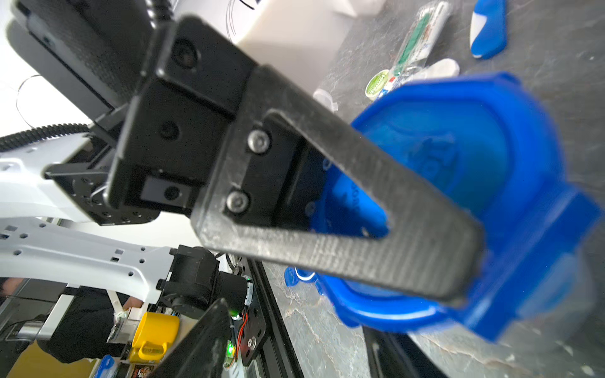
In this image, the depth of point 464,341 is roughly 14.9 cm.
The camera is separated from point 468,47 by 24.5 cm.
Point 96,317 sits 66.0 cm from the camera.
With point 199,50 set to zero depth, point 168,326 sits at 54.8 cm.
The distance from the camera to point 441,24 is 27.0 cm.
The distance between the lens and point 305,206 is 9.1 cm.
